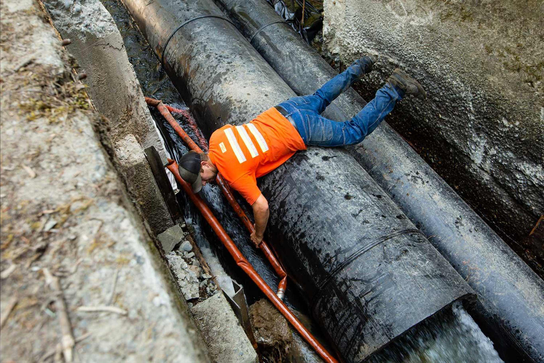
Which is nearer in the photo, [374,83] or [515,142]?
[515,142]

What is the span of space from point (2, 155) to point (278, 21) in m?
3.75

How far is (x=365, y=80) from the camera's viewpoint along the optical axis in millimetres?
4047

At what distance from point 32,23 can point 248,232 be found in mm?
2374

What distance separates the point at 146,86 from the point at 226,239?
2663 millimetres

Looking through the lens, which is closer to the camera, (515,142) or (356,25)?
(515,142)

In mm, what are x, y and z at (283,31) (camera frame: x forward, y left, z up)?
(4043, -139, 1776)

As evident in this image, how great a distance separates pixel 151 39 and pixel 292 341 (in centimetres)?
355

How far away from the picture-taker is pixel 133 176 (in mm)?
2402

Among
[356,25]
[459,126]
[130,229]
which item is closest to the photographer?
[130,229]

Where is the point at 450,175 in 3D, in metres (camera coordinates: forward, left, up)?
(3.54, -1.85, 0.07)

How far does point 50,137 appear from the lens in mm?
1101

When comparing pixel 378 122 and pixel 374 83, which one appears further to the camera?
pixel 374 83

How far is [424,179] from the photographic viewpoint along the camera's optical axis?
2.90 meters

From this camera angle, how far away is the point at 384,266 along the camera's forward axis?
214 centimetres

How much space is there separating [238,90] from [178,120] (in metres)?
1.31

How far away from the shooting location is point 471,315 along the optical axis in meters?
2.47

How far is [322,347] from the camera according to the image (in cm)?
246

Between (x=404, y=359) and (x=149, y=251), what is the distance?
1.96 meters

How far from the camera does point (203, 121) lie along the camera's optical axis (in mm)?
3340

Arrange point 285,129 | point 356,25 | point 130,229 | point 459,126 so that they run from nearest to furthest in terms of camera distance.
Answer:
point 130,229, point 285,129, point 459,126, point 356,25

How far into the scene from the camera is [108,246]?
0.93 m

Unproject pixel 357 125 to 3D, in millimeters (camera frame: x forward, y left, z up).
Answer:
(2941, -739, 486)
